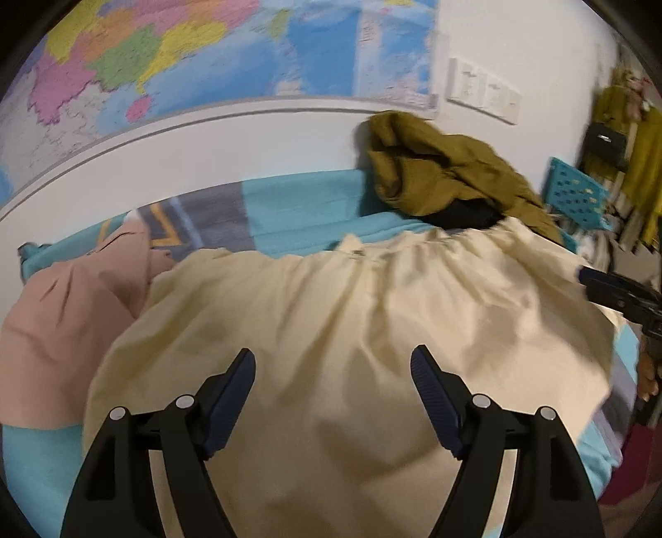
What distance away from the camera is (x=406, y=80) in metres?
0.281

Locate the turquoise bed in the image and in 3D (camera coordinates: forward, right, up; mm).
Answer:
(298, 199), at (337, -46, 110)

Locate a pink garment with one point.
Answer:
[70, 315]

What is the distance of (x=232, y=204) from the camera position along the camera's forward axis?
11.94 inches

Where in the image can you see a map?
(207, 54)

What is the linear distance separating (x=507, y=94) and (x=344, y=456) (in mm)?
646

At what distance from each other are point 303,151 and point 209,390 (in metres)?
0.319

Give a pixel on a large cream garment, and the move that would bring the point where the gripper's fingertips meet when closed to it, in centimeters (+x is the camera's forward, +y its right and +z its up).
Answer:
[352, 323], offset (1.9, 1.3, 0.8)

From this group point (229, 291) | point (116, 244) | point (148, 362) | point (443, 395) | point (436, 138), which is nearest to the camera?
point (443, 395)

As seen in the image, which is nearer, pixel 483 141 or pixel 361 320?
pixel 361 320

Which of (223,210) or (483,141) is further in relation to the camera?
(483,141)

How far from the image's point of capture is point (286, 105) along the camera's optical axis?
0.862 ft

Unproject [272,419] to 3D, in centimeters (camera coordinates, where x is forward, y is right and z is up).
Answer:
(10.5, -2.8, -6.7)

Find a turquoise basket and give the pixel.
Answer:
(579, 195)

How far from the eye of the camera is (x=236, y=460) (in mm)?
89

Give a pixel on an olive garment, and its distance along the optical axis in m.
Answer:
(439, 170), 0.316 m

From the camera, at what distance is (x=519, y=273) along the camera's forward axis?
7.73 inches

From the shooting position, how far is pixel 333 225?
31.5 centimetres

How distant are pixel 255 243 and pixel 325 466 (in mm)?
257

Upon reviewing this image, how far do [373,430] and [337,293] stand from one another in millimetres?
89

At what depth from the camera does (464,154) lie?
1.038ft

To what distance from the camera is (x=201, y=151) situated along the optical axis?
258mm

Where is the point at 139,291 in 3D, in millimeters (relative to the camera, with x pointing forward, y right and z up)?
(161, -154, -10)
